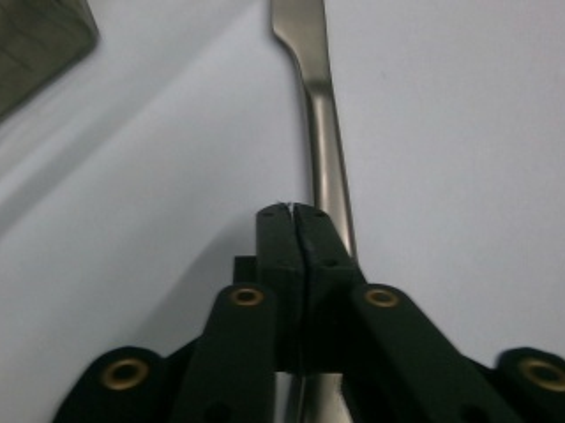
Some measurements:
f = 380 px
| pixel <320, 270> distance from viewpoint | 7.6cm |
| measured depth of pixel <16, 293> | 10.5cm |
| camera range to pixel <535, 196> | 13.7cm |
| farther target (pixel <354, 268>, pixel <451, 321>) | pixel <451, 321> |
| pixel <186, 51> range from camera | 14.1cm |
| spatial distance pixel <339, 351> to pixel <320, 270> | 1.7cm |
